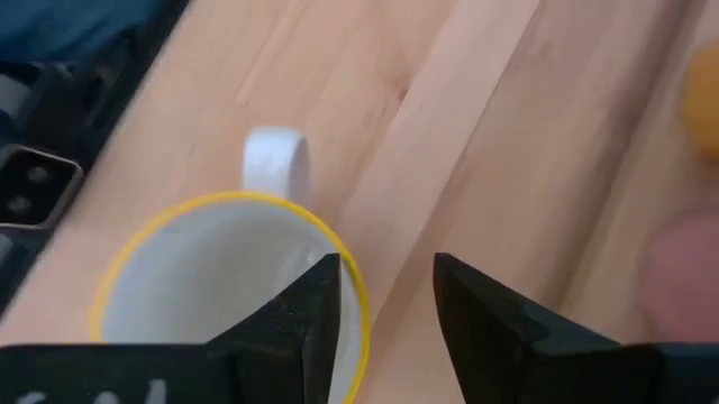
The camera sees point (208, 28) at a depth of 224mm.
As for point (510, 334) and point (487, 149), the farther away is point (487, 149).
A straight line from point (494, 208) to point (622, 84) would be 108mm long.
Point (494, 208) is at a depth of 210mm.
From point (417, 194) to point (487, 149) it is 49mm.
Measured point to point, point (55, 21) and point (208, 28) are 86mm apart.
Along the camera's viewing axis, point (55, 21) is 212mm out.
